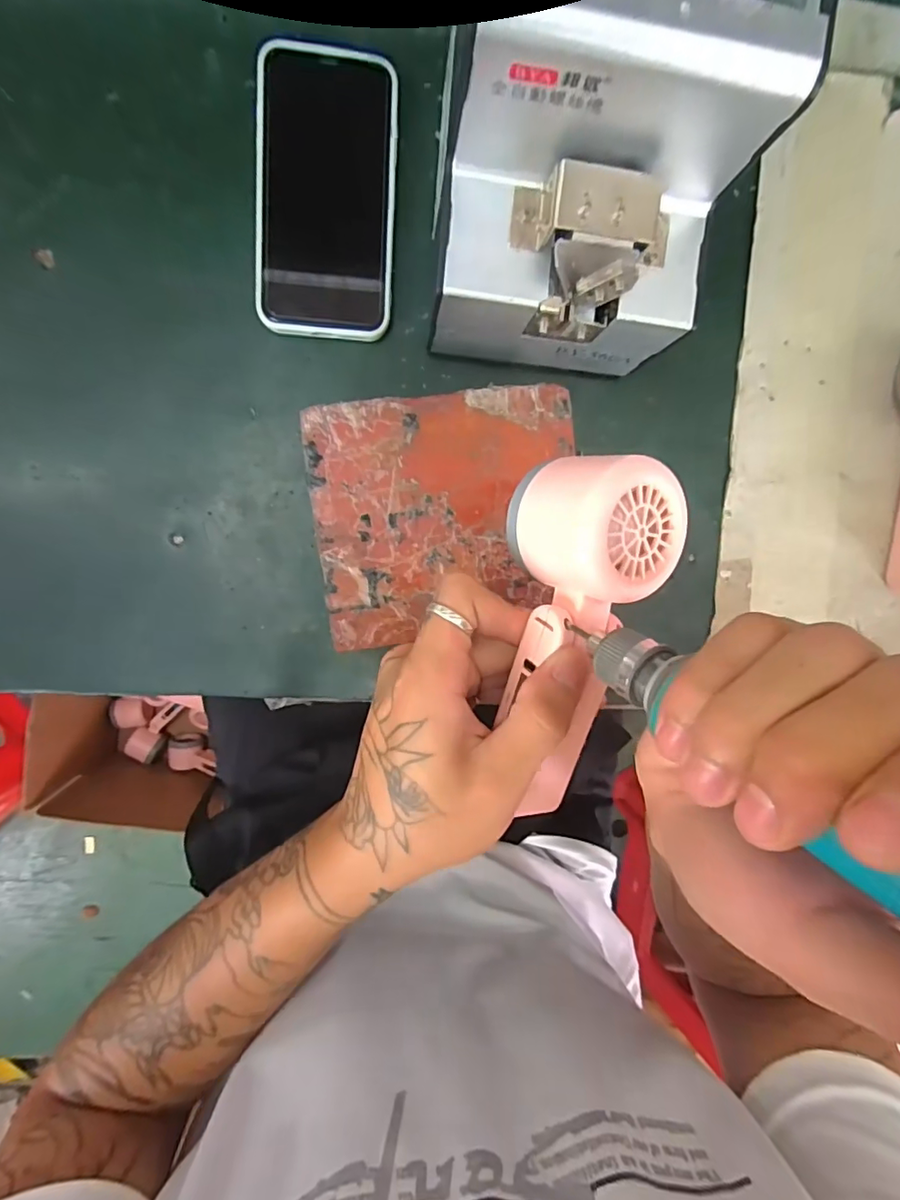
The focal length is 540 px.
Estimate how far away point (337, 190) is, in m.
0.296
